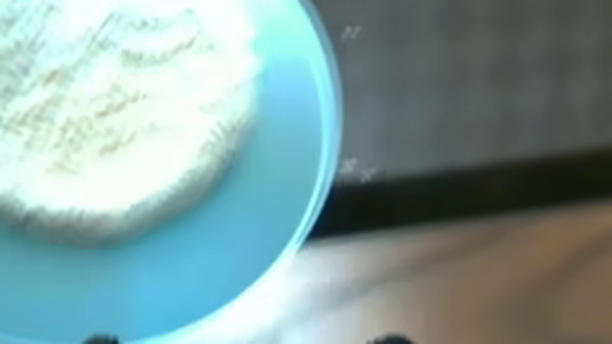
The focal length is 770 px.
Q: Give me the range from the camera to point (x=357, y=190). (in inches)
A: 9.8 inches.
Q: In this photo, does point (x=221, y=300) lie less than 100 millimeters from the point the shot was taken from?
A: No.
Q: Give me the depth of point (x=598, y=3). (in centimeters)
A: 23.7 centimeters.
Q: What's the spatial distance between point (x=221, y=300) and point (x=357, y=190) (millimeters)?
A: 70 millimeters.
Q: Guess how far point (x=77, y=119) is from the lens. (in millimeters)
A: 203 millimeters.
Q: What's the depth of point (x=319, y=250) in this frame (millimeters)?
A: 258 millimeters.
